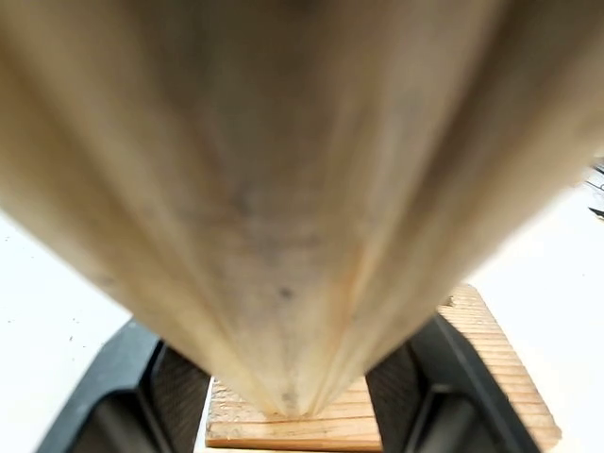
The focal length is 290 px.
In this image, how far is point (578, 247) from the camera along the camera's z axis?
1.296ft

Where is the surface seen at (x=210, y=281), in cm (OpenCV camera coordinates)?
(-1.4, 0.7, 4.9)

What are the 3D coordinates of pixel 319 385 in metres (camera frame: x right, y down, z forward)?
(0.007, 0.037, 0.075)

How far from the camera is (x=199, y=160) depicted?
38mm

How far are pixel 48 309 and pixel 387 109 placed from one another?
0.276 meters

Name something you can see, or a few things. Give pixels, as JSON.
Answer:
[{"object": "board", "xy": [510, 369]}]

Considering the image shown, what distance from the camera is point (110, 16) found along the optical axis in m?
0.031

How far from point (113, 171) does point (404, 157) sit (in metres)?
0.039

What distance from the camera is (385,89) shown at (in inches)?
1.36

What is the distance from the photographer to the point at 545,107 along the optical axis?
37 mm

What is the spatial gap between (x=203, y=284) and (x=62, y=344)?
0.219 meters

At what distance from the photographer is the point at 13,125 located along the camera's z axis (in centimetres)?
3.5

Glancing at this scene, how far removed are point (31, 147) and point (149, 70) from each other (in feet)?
0.062

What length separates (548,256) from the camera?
14.58 inches

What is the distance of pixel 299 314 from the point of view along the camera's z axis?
5.5 centimetres
